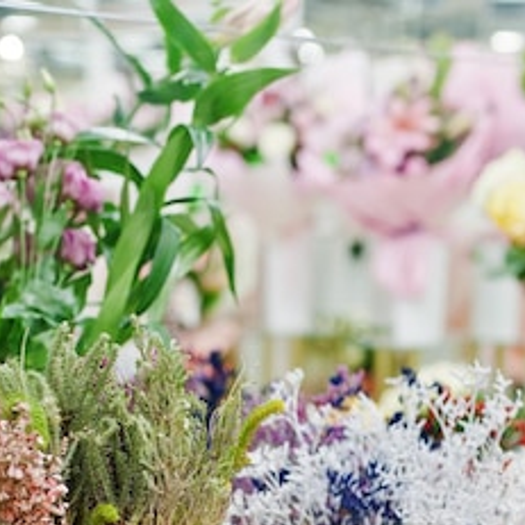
If you measured straight from the green leaf at (137, 237) to the pink flower cluster at (3, 487) with a ruler, what would you get in feet? Approx. 1.6ft
From this vantage point, how far off is the green leaf at (137, 237) in feet? Approx. 6.9ft
i need the depth for the pink flower cluster at (3, 487)
[feet] Approx. 5.6ft
